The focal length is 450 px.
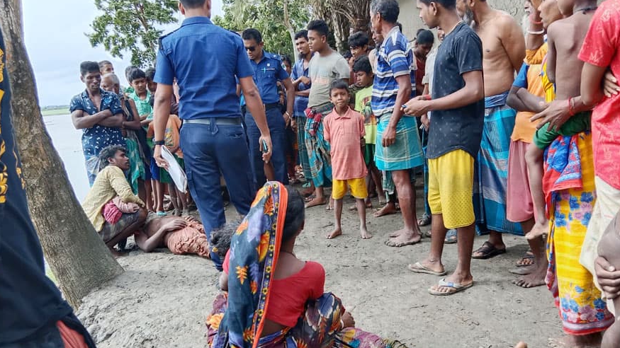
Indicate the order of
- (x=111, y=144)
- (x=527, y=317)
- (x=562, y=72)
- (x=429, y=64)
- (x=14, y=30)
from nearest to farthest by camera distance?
(x=562, y=72) → (x=527, y=317) → (x=14, y=30) → (x=429, y=64) → (x=111, y=144)

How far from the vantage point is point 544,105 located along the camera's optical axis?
2.31m

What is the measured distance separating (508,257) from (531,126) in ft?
3.86

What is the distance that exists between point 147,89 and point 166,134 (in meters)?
1.11

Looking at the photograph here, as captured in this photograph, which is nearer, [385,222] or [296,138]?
[385,222]

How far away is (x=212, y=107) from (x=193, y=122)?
0.62 feet

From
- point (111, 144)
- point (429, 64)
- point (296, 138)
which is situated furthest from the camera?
point (296, 138)

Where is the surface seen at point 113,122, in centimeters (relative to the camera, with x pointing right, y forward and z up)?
(-234, 531, 62)

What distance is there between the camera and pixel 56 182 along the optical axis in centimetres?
363

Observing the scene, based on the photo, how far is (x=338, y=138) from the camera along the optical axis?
4516 millimetres

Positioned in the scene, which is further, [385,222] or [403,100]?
[385,222]

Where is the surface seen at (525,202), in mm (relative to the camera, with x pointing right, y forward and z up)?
(1490, 3102, -198)

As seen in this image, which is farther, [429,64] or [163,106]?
[429,64]

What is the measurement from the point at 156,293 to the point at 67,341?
8.41 ft

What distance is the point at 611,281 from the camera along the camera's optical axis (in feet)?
4.69

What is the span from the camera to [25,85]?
3.37m

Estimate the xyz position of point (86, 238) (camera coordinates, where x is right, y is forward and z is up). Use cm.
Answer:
(-190, 380, -55)

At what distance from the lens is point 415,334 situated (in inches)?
102

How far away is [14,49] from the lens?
10.6ft

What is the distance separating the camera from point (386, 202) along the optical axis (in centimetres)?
518

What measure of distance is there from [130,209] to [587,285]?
4089 millimetres

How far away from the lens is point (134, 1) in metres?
15.2

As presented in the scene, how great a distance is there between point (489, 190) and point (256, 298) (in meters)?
2.58
